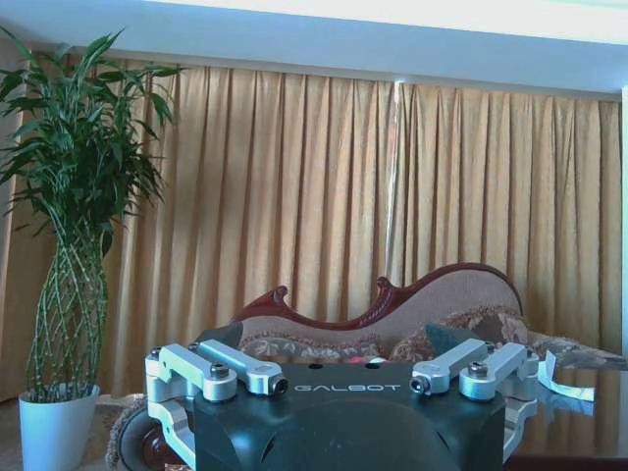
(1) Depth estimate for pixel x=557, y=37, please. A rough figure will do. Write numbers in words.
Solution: One hundred ninety-eight centimetres
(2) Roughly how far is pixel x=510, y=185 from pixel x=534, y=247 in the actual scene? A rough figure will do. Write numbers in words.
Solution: Forty-eight centimetres
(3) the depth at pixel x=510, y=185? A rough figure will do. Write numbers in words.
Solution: Two hundred eighty-three centimetres
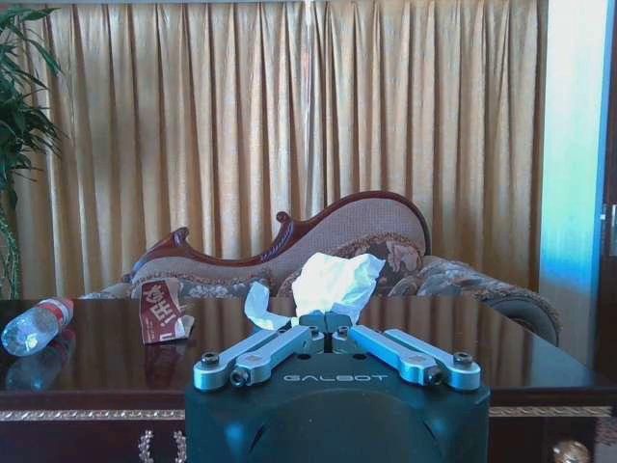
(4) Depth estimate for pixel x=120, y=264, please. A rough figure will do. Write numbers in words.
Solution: Two hundred sixty-seven centimetres
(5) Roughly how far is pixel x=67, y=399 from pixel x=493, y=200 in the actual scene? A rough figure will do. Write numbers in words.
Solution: Two hundred seventy-six centimetres
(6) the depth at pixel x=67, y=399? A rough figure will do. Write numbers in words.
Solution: Forty-nine centimetres
